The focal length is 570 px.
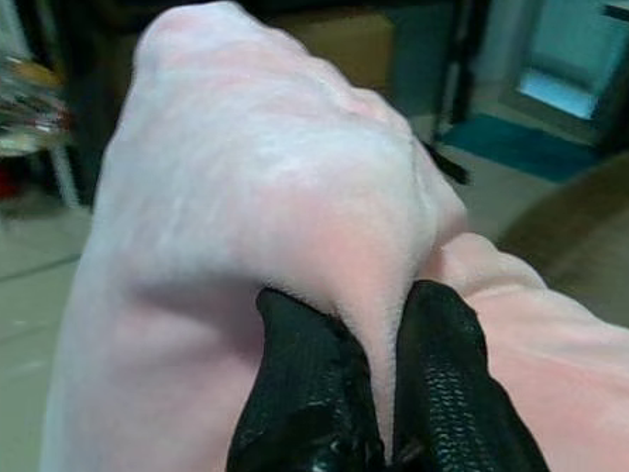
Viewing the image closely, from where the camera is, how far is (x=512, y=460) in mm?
58

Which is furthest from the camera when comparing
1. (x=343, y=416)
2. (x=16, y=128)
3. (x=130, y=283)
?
(x=16, y=128)

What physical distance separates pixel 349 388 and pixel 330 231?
2.4cm

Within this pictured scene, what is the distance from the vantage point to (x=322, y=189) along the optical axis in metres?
0.087

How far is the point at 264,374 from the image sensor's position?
69 mm

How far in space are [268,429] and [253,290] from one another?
0.035 metres

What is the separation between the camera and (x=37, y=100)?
1.364 meters

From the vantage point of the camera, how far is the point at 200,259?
0.103 meters

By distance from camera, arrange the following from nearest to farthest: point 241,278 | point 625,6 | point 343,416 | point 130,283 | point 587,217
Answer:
point 343,416 < point 241,278 < point 130,283 < point 587,217 < point 625,6

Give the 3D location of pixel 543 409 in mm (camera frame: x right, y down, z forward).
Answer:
(46, 35, 114)

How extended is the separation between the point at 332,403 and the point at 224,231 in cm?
4.3

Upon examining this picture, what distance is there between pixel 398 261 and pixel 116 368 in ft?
0.266

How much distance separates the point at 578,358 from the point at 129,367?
0.098 m

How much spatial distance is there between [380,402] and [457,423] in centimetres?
1.2

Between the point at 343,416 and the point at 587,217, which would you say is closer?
the point at 343,416

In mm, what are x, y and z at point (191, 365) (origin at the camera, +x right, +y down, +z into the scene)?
(-25, 26, 116)

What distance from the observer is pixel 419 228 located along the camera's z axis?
0.285 ft

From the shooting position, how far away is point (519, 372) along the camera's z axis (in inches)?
4.82

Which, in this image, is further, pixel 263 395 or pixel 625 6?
pixel 625 6

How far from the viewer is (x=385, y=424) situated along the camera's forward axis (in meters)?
0.070

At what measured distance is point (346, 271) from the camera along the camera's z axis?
77mm

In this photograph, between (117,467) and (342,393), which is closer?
(342,393)

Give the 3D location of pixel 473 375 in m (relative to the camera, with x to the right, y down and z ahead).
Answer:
(0.018, 0.016, 0.066)
